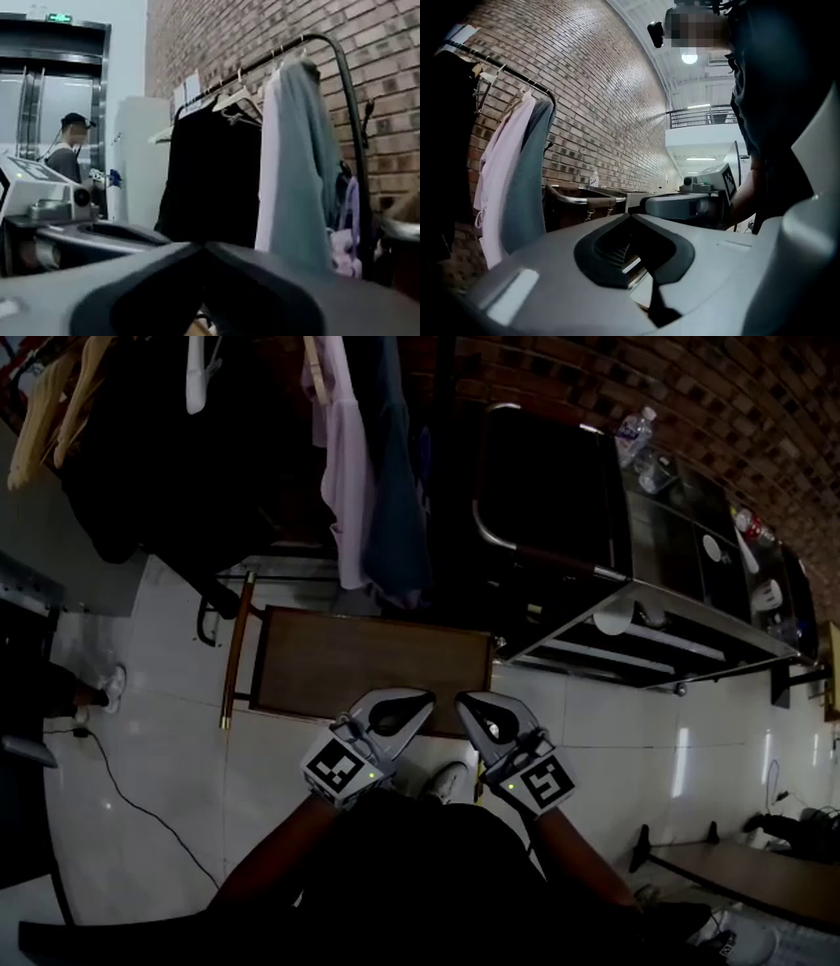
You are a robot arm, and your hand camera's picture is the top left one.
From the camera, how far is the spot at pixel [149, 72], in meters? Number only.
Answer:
2.47
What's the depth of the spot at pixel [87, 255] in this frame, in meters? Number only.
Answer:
0.13
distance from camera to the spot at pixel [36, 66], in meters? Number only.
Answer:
2.10
